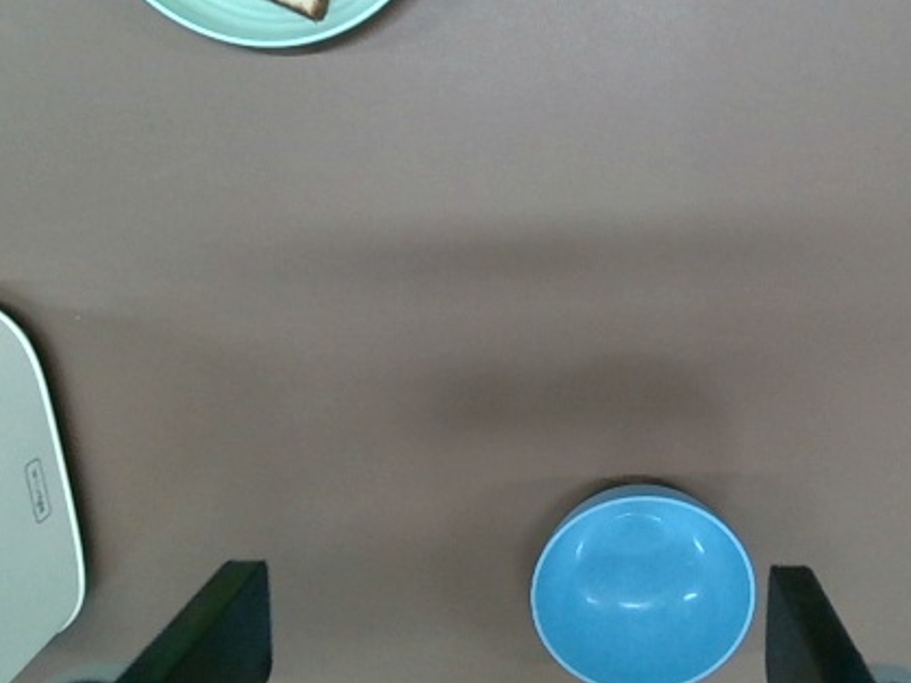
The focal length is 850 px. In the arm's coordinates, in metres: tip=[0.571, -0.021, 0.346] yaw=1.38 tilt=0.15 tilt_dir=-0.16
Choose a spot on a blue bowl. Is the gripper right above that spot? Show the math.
Blue bowl: at (644, 590)
Where the gripper would land: (556, 228)
Error right in the image: about 0.053 m
Error up in the image: about -0.238 m
Image right, in the arm's axes = (cos(yaw), sin(yaw)) = (cos(1.38), sin(1.38)) = (0.190, 0.982)
Image up, in the arm's axes = (-sin(yaw), cos(yaw)) = (-0.982, 0.190)
Move = error right * image right + error up * image up = 0.053 * (0.190, 0.982) + (-0.238) * (-0.982, 0.190) = (0.244, 0.007) m
Target = tip + move = (0.571, -0.021) + (0.244, 0.007) = (0.815, -0.014) m
Distance to move = sqrt(0.244^2 + 0.007^2) = 0.244 m
Lined up (within 0.02 m)? 0.244 >= 0.02, so no
